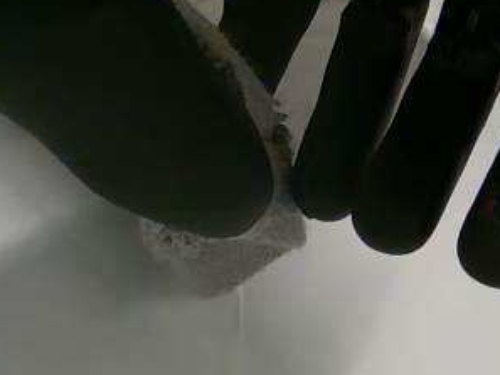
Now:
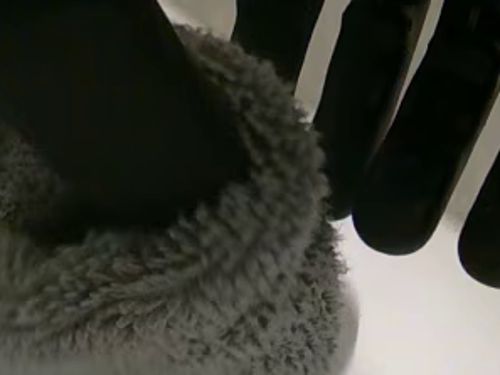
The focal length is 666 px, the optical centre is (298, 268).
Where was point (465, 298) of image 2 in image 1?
hidden
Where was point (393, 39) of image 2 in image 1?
on the gripper
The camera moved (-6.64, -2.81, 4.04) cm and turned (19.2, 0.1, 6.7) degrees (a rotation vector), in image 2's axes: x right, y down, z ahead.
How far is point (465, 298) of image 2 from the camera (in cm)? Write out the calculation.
Same point in image 1: hidden, so can't triangulate
Depth by eye ≈ 40.2 cm
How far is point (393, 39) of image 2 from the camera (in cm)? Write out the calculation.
Same point in image 1: it moves with the camera, so can't triangulate
Depth by eye ≈ 13.4 cm
